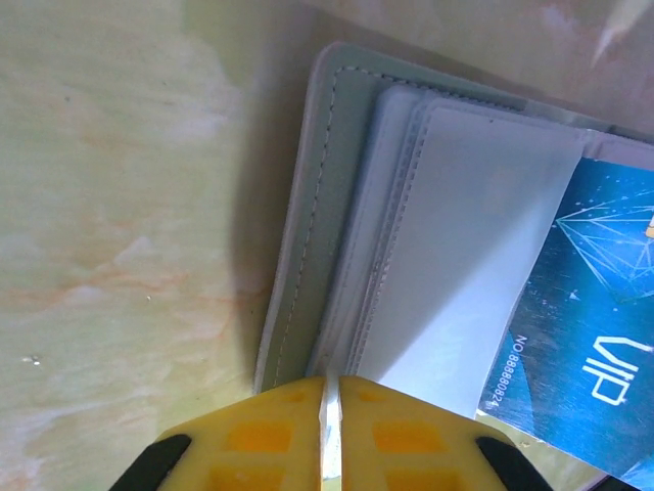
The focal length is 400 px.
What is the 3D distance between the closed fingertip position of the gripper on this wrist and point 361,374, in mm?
7

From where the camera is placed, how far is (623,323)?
100mm

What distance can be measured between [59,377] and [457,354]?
0.091 metres

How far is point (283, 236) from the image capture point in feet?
0.255

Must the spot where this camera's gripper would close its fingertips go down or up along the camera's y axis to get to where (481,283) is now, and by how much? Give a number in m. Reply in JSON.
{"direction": "up", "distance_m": 0.020}

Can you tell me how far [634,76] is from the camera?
0.412ft

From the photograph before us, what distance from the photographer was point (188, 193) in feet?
0.216

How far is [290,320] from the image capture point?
84mm

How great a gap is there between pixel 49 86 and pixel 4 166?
0.012 metres

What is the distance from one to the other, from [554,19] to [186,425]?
120 millimetres

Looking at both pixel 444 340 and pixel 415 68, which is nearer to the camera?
pixel 415 68

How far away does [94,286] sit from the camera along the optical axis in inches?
2.50

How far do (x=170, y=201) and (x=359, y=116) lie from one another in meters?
0.036

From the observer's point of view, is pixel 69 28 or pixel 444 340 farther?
pixel 444 340

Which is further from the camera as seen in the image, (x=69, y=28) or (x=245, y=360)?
(x=245, y=360)

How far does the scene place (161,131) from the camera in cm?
6.0

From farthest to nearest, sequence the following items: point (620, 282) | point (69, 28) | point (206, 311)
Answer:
1. point (620, 282)
2. point (206, 311)
3. point (69, 28)

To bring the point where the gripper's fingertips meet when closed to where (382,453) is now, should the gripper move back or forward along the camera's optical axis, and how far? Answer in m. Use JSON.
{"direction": "back", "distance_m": 0.035}

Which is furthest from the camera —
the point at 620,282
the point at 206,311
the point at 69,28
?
the point at 620,282

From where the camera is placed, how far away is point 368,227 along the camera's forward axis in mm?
81

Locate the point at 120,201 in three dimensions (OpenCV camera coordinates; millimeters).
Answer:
(-32, -7, 61)

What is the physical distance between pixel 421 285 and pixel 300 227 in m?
0.034

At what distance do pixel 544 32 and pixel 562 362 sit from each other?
0.281 ft

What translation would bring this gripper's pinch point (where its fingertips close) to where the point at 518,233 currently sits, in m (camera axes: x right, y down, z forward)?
(0.048, -0.033, 0.007)

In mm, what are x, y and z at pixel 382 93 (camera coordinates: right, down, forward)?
(10, -28, 73)

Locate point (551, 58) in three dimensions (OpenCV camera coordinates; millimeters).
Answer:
(57, -48, 102)

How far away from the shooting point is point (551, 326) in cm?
11.0
